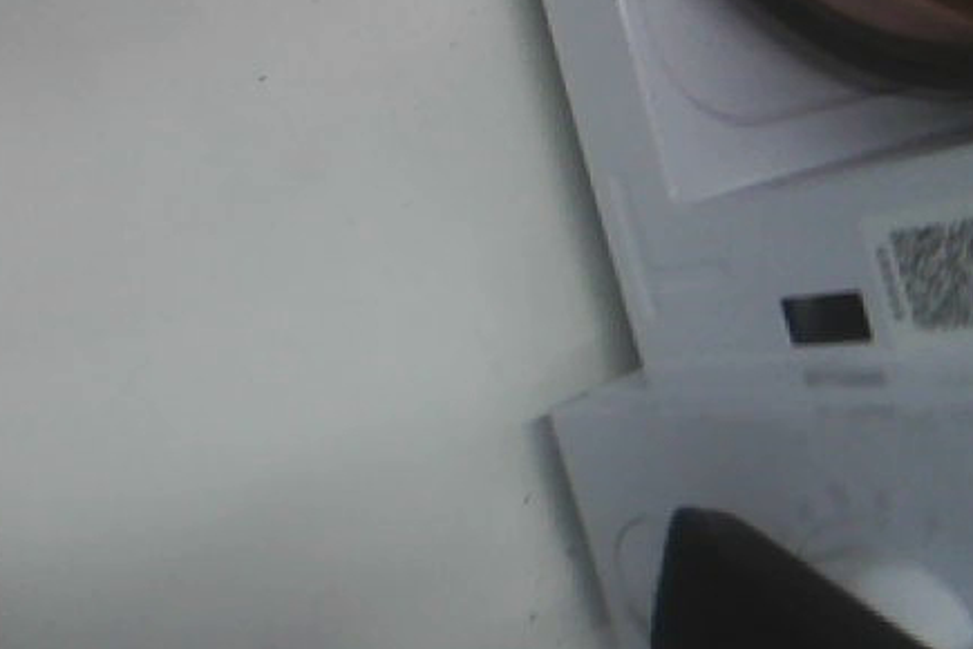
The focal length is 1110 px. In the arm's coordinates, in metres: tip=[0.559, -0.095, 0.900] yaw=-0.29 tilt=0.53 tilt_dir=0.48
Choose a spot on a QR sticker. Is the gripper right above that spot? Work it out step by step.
QR sticker: at (951, 269)
Going straight down, the gripper lands at: (50, 430)
Gap right in the image ~ 0.124 m
Gap up in the image ~ 0.038 m
Image right, in the arm's axes = (cos(yaw), sin(yaw)) = (cos(-0.29), sin(-0.29)) = (0.958, -0.286)
Image up, in the arm's axes = (-sin(yaw), cos(yaw)) = (0.286, 0.958)
Move = gap right * image right + gap up * image up = 0.124 * (0.958, -0.286) + 0.038 * (0.286, 0.958) = (0.130, 0.001) m
New position = tip + move = (0.559, -0.095) + (0.130, 0.001) = (0.689, -0.094) m
Distance to move = sqrt(0.130**2 + 0.001**2) = 0.130 m
Lined up (within 0.02 m)? 0.130 >= 0.02, so no
